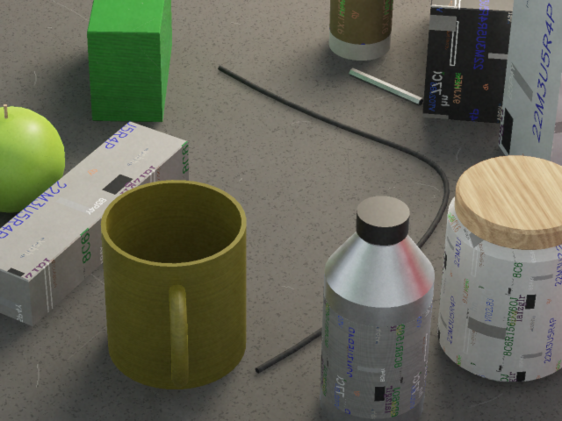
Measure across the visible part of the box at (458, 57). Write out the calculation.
True size: about 6.0 cm
Edge pixels: (426, 55), (507, 61)
Apparent size = sqrt((507 - 426)^2 + (61 - 55)^2) = 81 px
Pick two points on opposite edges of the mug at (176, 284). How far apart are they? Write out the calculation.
True size: about 8.6 cm
Edge pixels: (104, 284), (245, 284)
Apparent size = 245 - 104 = 141 px
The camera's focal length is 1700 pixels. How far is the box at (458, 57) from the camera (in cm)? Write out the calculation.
Depth = focal length * true size / apparent size = 1700 * 6.0 / 81 = 125.9 cm
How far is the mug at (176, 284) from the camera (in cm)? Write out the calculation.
Depth = focal length * true size / apparent size = 1700 * 8.6 / 141 = 103.7 cm
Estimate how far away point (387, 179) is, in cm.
124.0
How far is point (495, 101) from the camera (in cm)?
129.1
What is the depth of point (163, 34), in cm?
129.2
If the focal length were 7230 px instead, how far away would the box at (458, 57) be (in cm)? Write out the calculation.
Depth = focal length * true size / apparent size = 7230 * 6.0 / 81 = 535.6 cm
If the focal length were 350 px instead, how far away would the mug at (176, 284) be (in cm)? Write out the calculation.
Depth = focal length * true size / apparent size = 350 * 8.6 / 141 = 21.3 cm
